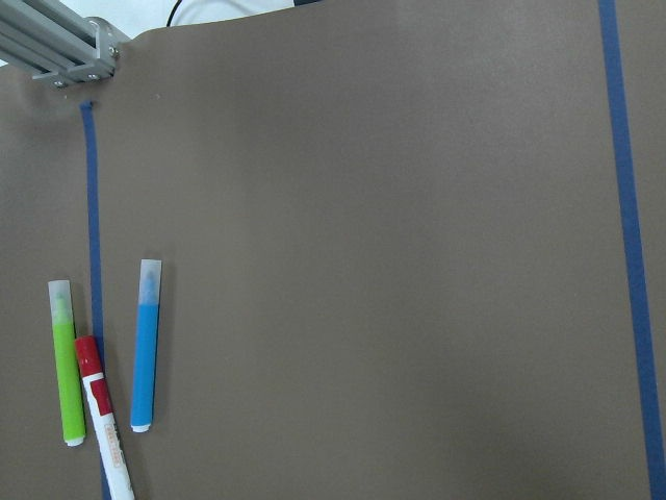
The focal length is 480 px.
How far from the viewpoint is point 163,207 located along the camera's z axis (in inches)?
15.27

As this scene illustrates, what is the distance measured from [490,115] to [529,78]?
1.37 inches

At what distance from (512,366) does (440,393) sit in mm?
51

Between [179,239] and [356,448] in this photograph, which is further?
[179,239]

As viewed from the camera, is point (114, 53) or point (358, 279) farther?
point (114, 53)

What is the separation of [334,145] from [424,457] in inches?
9.10

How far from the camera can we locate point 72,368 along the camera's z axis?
0.387 m

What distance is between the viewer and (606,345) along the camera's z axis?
0.309 meters

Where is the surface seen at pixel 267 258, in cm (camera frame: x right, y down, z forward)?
(-5.0, 0.8, 36.6)

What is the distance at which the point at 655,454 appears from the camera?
299mm

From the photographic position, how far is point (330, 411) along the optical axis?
1.140ft

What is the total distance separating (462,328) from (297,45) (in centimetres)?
24.5

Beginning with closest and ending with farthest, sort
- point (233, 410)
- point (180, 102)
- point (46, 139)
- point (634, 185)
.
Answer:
point (634, 185)
point (233, 410)
point (180, 102)
point (46, 139)

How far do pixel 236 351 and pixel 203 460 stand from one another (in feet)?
0.288

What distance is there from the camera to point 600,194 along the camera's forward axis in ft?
1.034

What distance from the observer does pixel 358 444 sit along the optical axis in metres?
0.341

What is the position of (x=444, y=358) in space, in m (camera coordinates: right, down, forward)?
(0.077, 0.076, 0.332)

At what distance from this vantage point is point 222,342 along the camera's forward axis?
37.0 cm

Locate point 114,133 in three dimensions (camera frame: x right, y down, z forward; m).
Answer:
(-0.183, -0.096, 0.402)

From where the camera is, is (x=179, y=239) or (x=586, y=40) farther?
(x=179, y=239)

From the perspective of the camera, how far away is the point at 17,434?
40.8 centimetres

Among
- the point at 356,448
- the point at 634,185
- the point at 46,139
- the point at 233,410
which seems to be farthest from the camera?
the point at 46,139

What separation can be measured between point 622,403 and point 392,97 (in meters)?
0.256
